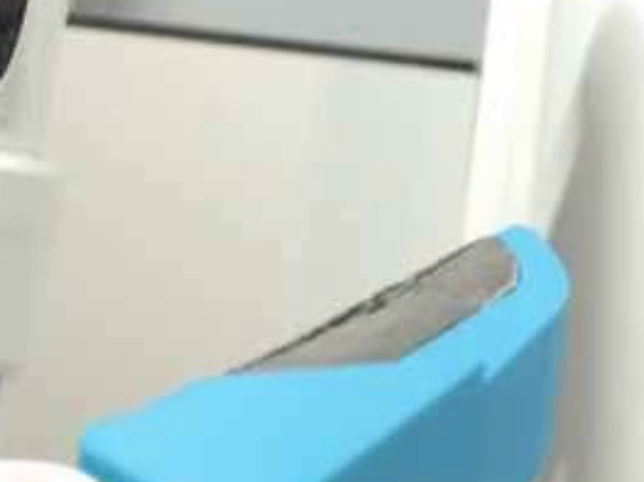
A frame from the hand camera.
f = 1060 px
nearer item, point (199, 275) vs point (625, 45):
point (625, 45)
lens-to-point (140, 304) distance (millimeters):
1108
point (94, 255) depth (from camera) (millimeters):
1112
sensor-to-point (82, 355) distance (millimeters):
1120
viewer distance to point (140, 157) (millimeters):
1106
